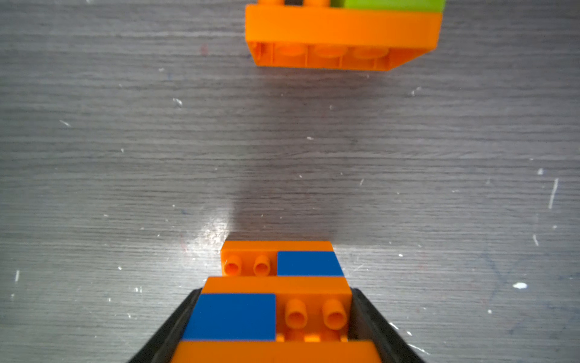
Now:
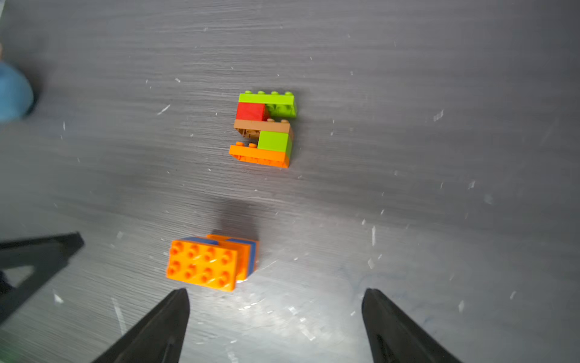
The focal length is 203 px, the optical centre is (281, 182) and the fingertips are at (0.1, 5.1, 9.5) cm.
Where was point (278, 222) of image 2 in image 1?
[365, 198]
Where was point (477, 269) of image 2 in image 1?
out of view
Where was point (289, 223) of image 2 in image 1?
[390, 196]
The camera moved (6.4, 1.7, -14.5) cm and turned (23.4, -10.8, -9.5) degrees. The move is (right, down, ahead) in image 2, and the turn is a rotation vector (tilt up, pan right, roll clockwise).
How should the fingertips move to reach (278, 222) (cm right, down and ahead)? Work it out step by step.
In image 1: (365, 198)
Lens distortion: small
Without the rotation = (365, 198) rotated by (-23.4, 10.8, 9.5) degrees = (419, 320)
Shift in x = 419 − 278 = 141 px
Pixels from centre = 419 − 281 = 138 px
Depth = (focal length × move right − pixels from centre × move ahead) ÷ shift = (203 × 6.4 − 138 × (-14.5)) ÷ 141 = (1299.2 − (-2001)) ÷ 141 = 3300.2 ÷ 141 = 23.4 cm
Right of the camera ≈ -0.4 cm
Down from the camera ≈ 4.3 cm
From the fingertips = (right, down, depth) − fingertips = (-0.4, 4.3, 23.4) − (0.1, 5.1, 9.5) = (-0.5, -0.8, 13.9) cm
Is that point where the fingertips would close? no
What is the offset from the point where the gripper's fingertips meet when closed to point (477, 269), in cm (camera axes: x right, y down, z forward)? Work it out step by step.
In image 1: out of view, so can't triangulate
Estimated depth ≈ 18.8 cm
Right of the camera ≈ 18.2 cm
Down from the camera ≈ 7.6 cm
From the fingertips = (right, down, depth) − fingertips = (18.2, 7.6, 18.8) − (0.1, 5.1, 9.5) = (18.1, 2.5, 9.3) cm
Is that point where the fingertips would close? no
